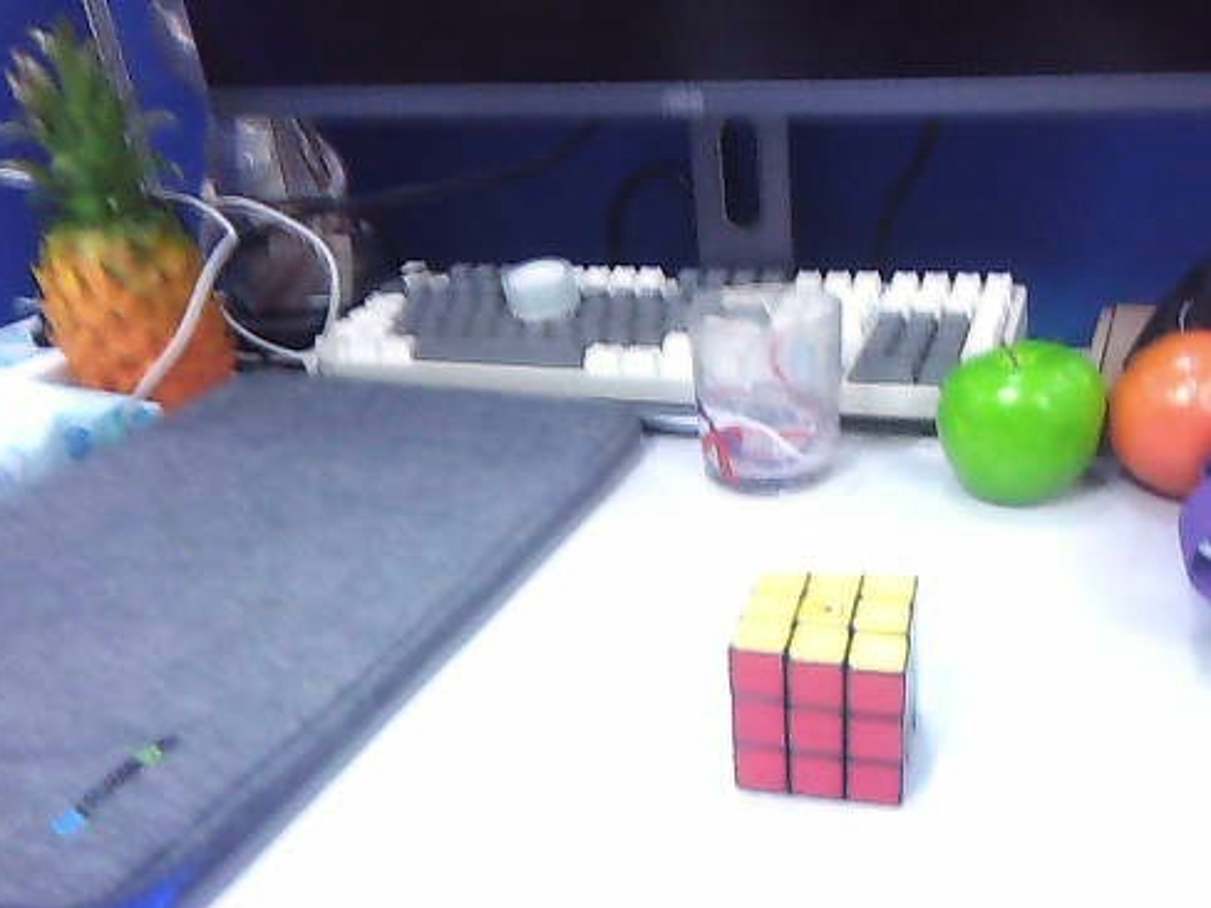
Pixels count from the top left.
(1) The green apple located at [1023, 408] width, in millimetres? A rough figure will do. Reply in plain English.
Solution: A grasp on the green apple located at [1023, 408] requires a jaw opening of about 78mm.
(2) How far back from the lens is the green apple located at [1023, 408], in millimetres? A rough figure will do. Reply in plain English.
Solution: The estimated depth of the green apple located at [1023, 408] from the camera is 517mm.
